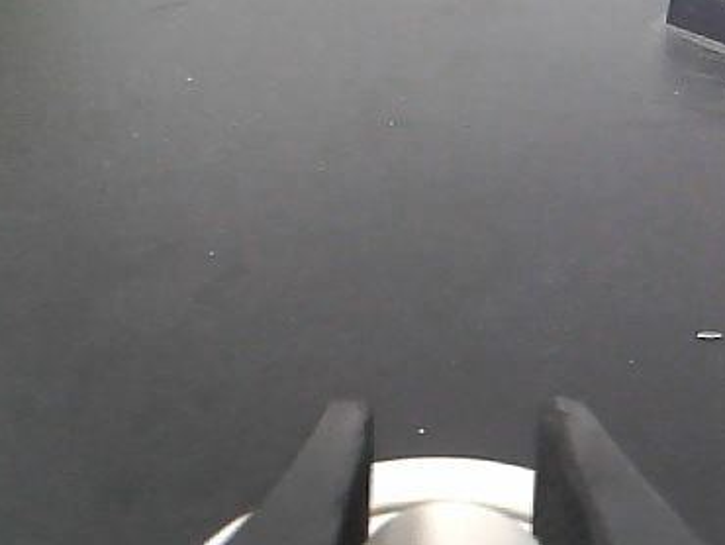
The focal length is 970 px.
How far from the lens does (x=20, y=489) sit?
0.265 metres

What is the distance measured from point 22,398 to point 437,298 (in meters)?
0.131

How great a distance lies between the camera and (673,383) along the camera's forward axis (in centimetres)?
28.4

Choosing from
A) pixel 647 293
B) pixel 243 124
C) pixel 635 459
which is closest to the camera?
pixel 635 459

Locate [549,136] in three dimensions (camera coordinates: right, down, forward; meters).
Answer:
(0.084, -0.061, 0.426)

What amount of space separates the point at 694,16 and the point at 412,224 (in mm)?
256

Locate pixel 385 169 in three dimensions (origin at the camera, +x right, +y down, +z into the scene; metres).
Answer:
(0.010, -0.044, 0.406)

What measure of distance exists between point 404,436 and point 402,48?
0.302 metres

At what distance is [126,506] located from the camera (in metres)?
0.257

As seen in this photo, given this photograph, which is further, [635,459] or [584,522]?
[635,459]

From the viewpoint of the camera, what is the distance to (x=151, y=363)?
30.6 cm

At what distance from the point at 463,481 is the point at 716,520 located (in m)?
0.119

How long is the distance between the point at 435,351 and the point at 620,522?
0.702ft

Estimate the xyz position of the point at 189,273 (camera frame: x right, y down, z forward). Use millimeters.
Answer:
(-61, 0, 347)

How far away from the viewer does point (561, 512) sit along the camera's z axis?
4.02 inches

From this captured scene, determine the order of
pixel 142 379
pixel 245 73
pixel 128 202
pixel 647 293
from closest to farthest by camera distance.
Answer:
pixel 142 379, pixel 647 293, pixel 128 202, pixel 245 73

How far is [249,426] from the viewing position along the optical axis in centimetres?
27.9

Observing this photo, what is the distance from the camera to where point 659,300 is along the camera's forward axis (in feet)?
1.044

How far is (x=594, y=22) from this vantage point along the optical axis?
54.6cm

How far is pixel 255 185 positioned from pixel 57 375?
0.413ft

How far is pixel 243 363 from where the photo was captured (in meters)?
0.303

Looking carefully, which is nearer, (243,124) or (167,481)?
(167,481)

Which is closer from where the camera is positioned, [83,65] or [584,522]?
[584,522]
